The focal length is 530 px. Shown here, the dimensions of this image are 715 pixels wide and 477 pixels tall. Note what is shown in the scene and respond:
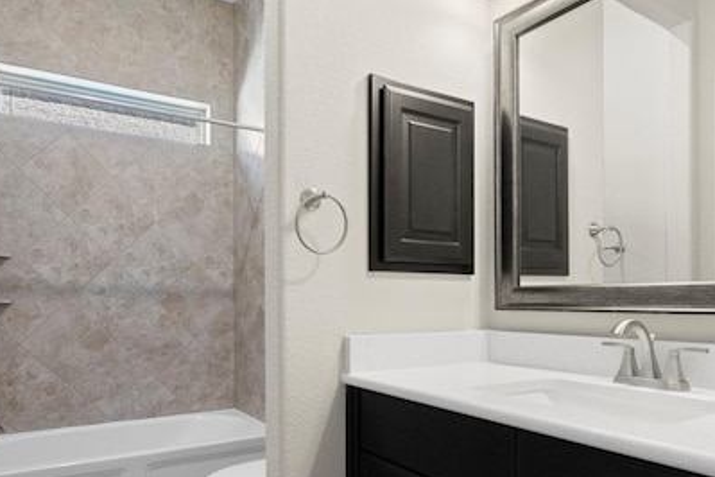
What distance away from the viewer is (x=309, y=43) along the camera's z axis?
4.96ft

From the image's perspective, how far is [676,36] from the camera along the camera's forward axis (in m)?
1.41

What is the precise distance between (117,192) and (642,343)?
279 cm

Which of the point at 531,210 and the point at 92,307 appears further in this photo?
the point at 92,307

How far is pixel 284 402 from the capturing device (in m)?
1.38

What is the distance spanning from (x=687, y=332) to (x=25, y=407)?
9.82 ft

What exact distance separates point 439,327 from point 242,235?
1.89 metres

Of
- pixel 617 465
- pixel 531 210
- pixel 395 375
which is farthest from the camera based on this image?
pixel 531 210

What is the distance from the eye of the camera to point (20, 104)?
114 inches

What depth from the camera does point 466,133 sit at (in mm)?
1766

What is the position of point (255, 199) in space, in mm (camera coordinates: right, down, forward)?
(-603, -215, 3137)

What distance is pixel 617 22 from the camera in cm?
155

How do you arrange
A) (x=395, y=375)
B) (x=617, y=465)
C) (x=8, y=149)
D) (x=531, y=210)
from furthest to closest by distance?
(x=8, y=149) > (x=531, y=210) > (x=395, y=375) > (x=617, y=465)

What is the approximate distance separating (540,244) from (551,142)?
12.4 inches

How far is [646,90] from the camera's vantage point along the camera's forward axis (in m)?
1.47

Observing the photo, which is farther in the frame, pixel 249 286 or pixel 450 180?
pixel 249 286

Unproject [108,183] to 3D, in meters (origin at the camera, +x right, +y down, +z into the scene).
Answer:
(-1.43, -0.30, 3.05)

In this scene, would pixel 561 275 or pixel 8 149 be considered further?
pixel 8 149

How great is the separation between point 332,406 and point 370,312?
0.95 feet

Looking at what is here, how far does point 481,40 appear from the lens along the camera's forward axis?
1856 millimetres

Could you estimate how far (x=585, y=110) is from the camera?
162 centimetres

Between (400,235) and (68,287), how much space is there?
2.18 metres

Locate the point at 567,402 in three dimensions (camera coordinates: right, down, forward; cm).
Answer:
(54, 42, 133)
